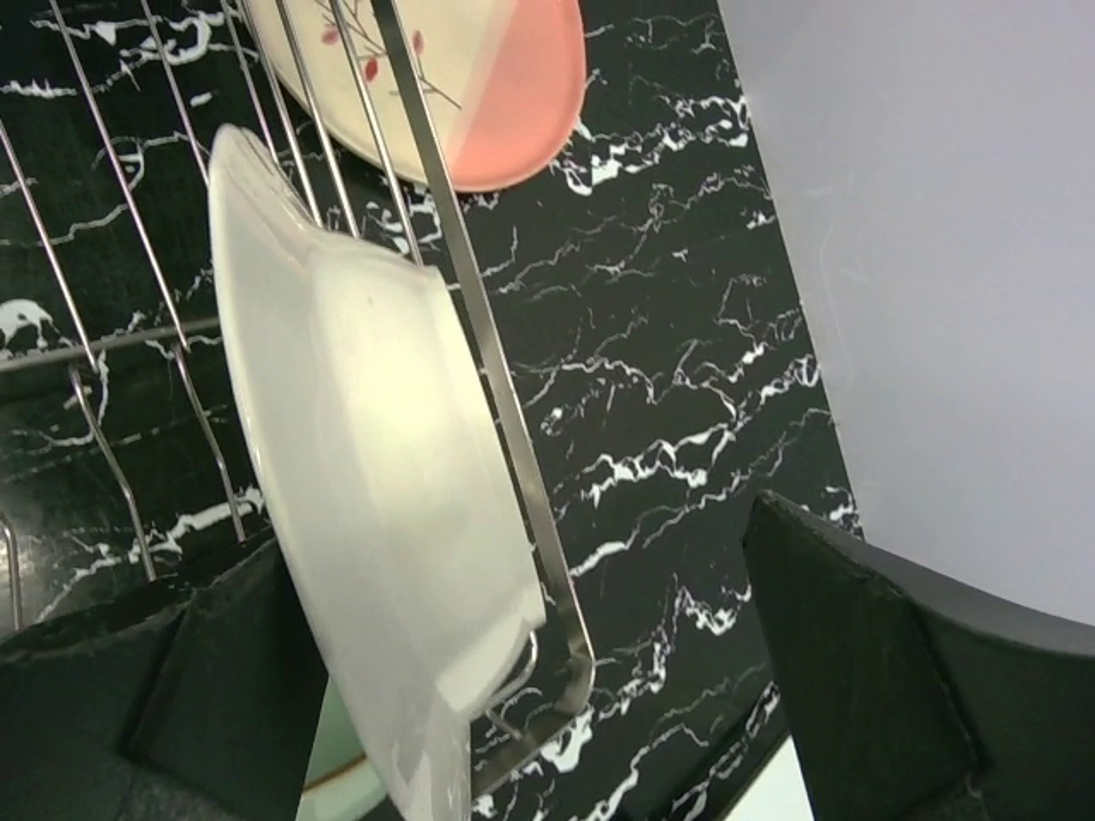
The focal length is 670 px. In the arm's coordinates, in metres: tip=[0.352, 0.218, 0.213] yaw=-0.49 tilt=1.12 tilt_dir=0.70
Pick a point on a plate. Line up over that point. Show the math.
Plate: at (500, 60)
Spot straight below the gripper: (284, 503)
Offset right in the image: about 0.103 m
Offset up in the image: about 0.253 m
Image right, in the arm's axes = (cos(yaw), sin(yaw)) = (cos(-0.49), sin(-0.49)) = (0.882, -0.471)
Image up, in the arm's axes = (-sin(yaw), cos(yaw)) = (0.471, 0.882)
Move = offset right * image right + offset up * image up = 0.103 * (0.882, -0.471) + 0.253 * (0.471, 0.882) = (0.210, 0.175) m
New position = tip + move = (0.352, 0.218) + (0.210, 0.175) = (0.562, 0.393) m
Distance to move = sqrt(0.210^2 + 0.175^2) = 0.273 m
Lined up already (within 0.02 m)? 0.273 >= 0.02, so no
